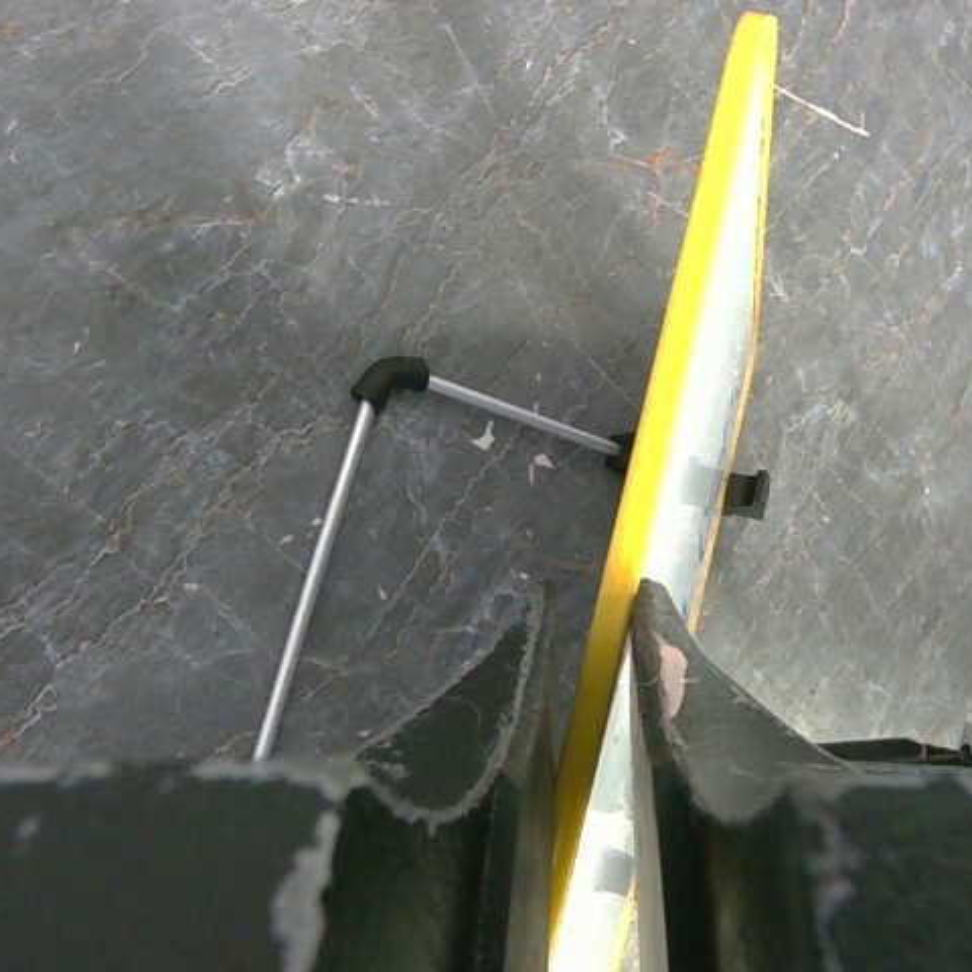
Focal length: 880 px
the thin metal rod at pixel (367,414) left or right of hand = left
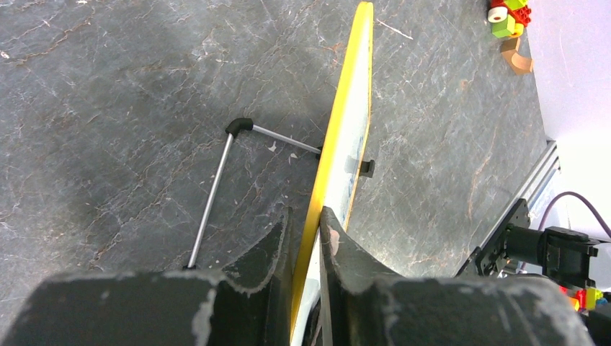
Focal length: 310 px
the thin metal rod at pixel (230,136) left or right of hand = left
